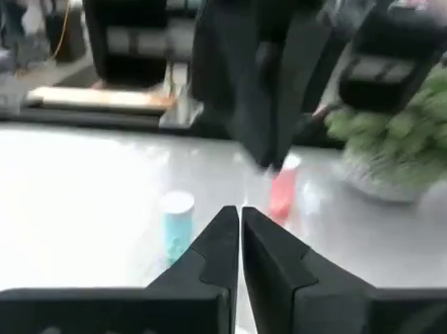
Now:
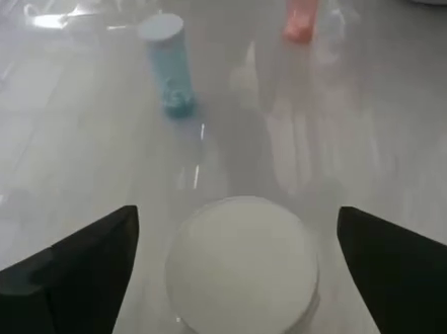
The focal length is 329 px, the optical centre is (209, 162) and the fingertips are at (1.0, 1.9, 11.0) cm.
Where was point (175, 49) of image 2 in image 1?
[186, 218]
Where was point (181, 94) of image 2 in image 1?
[182, 249]
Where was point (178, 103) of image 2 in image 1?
[179, 257]
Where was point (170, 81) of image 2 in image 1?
[176, 239]
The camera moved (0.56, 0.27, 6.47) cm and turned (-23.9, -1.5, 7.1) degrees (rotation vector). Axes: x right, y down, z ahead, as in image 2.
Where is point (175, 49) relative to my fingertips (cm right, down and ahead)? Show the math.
Match in image 1: (186, 218)
Lens distortion: small
Without the rotation = (186, 218) rotated by (23.9, 1.5, -7.1) degrees = (193, 81)
Parallax in y = 81 − 49 = 32 px
Pixels from centre = 81 − 162 = -81 px
Depth = (focal length × move down − pixels from centre × move ahead) / parallax = (329 × 0.27 − (-81) × 6.47) / 32 = (88.83 − (-524.07)) / 32 = 612.9 / 32 = 19.2 cm
Right of the camera = (x − centre x) × depth / focal length = (175 − 209) × 19.2 / 329 = -2.0 cm
Down from the camera = (y − centre y) × depth / focal length = (49 − 162) × 19.2 / 329 = -6.6 cm
From the fingertips = (right, down, depth) − fingertips = (-2.0, -6.6, 19.2) − (1.0, 1.9, 11.0) = (-3.0, -8.5, 8.2) cm
Between the fingers? no
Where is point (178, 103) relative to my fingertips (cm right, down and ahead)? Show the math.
Match in image 1: (179, 257)
Lens distortion: small
Without the rotation = (179, 257) rotated by (23.9, 1.5, -7.1) degrees = (192, 120)
Parallax in y = 120 − 103 = 17 px
Pixels from centre = 120 − 162 = -42 px
Depth = (focal length × move down − pixels from centre × move ahead) / parallax = (329 × 0.27 − (-42) × 6.47) / 17 = (88.83 − (-271.74)) / 17 = 360.57 / 17 = 21.2 cm
Right of the camera = (x − centre x) × depth / focal length = (178 − 209) × 21.2 / 329 = -2.0 cm
Down from the camera = (y − centre y) × depth / focal length = (103 − 162) × 21.2 / 329 = -3.8 cm
From the fingertips = (right, down, depth) − fingertips = (-2.0, -3.8, 21.2) − (1.0, 1.9, 11.0) = (-3.0, -5.7, 10.2) cm
Between the fingers? no
